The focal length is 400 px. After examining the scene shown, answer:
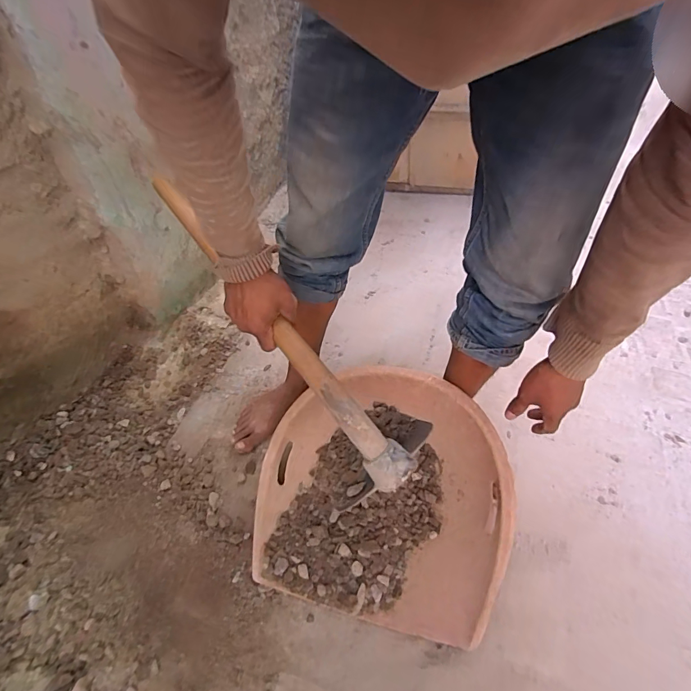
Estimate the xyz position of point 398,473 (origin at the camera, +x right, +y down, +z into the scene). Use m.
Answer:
(0.061, 0.147, 0.461)

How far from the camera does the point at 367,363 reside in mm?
1042

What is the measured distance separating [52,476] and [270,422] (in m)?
0.458

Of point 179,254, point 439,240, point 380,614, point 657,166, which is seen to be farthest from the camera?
point 439,240

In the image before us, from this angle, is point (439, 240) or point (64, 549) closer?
point (64, 549)

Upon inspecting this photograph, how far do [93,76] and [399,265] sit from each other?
0.893m

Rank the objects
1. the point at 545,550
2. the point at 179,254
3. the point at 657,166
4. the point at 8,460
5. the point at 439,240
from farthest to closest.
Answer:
1. the point at 439,240
2. the point at 179,254
3. the point at 8,460
4. the point at 545,550
5. the point at 657,166

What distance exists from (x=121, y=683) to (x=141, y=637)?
0.058 meters

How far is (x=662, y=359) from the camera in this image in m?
1.035

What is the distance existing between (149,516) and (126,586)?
4.75 inches

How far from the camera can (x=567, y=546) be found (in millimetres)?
724

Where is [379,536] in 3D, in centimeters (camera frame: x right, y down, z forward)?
(6.0, 33.8, 71.1)

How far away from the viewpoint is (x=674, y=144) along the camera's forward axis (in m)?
0.310

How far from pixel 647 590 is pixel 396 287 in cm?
89.1

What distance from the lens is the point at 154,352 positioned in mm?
1057

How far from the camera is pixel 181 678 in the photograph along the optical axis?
1.992 ft

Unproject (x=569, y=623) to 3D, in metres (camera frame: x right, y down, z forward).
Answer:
(0.360, 0.446, 0.644)

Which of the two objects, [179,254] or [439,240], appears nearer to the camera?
[179,254]

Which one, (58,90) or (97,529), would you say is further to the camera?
(97,529)

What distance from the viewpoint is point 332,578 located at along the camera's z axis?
26.32 inches

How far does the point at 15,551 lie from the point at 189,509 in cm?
30.8

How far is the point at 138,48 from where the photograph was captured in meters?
0.329

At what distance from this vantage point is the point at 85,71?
0.683m
